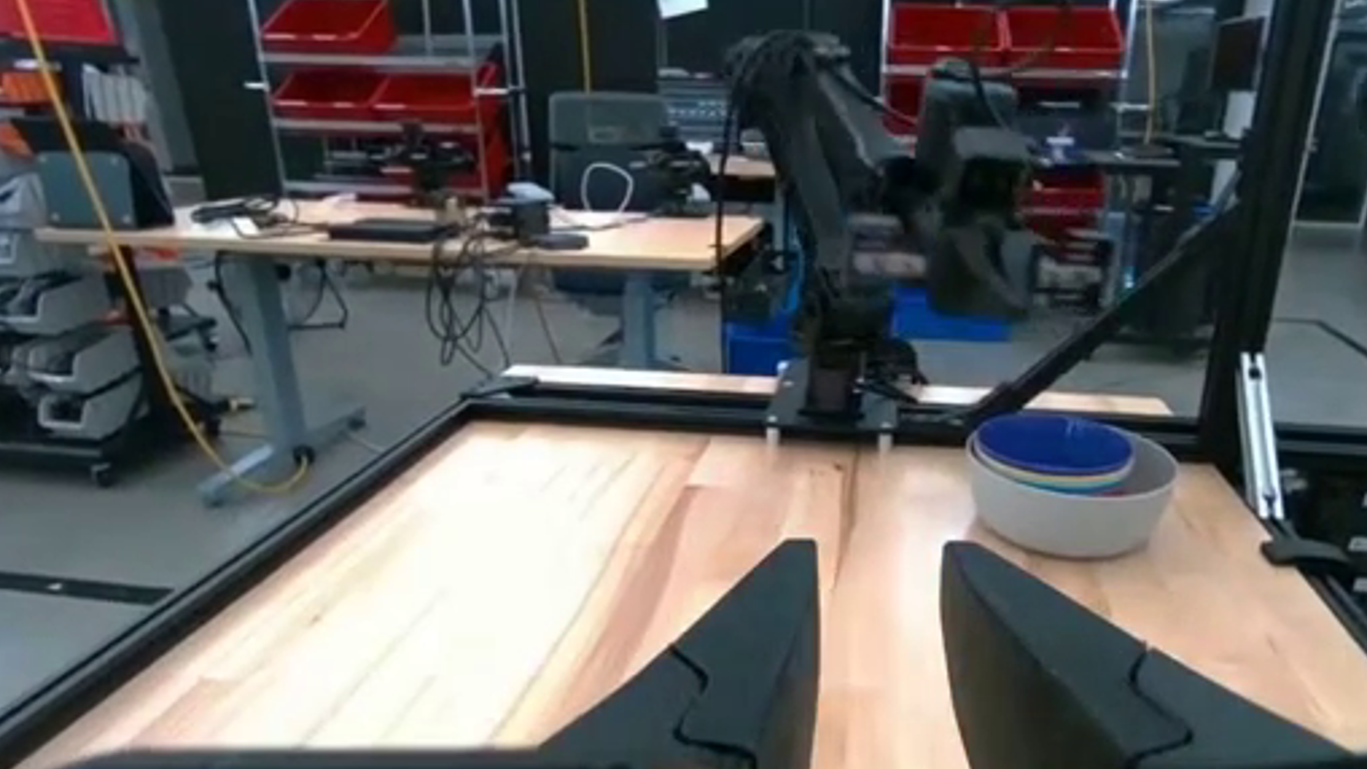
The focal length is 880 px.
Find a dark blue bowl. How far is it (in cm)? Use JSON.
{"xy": [1061, 444], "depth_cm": 72.2}
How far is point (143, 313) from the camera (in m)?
2.82
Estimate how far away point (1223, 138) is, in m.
3.88
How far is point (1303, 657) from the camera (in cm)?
54.6
